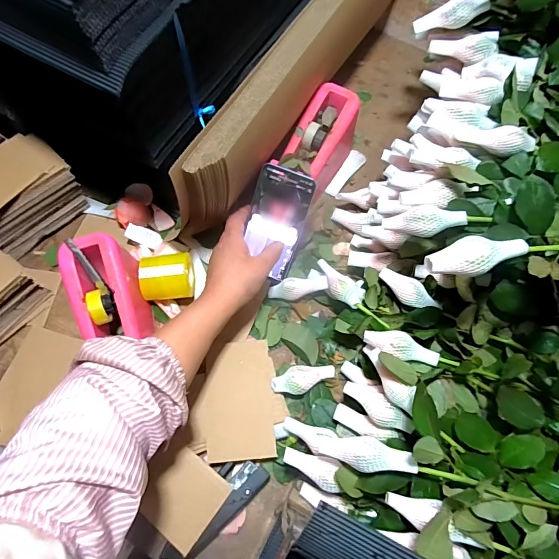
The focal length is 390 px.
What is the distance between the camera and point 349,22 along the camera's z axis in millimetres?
546

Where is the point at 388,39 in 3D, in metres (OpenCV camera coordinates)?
(0.211, -0.465, 0.758)

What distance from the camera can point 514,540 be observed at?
0.323 meters

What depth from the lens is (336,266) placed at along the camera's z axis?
563mm

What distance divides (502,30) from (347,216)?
29.5 cm

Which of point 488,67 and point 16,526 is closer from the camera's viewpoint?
point 16,526

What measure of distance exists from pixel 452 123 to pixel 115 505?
1.604 ft

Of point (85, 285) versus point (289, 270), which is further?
point (289, 270)

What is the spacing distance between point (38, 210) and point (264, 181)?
1.004 feet

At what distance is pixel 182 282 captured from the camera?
507mm

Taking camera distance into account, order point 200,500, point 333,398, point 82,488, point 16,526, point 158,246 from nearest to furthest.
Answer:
1. point 16,526
2. point 82,488
3. point 200,500
4. point 333,398
5. point 158,246

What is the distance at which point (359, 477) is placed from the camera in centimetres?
37.9

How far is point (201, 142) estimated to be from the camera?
1.290ft

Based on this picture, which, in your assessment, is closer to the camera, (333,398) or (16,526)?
(16,526)

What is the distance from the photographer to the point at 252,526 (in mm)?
447

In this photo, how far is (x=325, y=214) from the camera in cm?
60.3

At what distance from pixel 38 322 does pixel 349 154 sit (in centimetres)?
51.7

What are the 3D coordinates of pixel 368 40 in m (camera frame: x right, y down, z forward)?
(0.173, -0.465, 0.761)

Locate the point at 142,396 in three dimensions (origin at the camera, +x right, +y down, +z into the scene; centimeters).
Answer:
(-11.9, 10.2, 33.9)

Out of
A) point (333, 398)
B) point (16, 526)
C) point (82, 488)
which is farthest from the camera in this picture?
point (333, 398)

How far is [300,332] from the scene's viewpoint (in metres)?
0.523

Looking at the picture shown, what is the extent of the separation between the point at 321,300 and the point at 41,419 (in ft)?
1.165

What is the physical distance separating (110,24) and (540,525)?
0.534 m
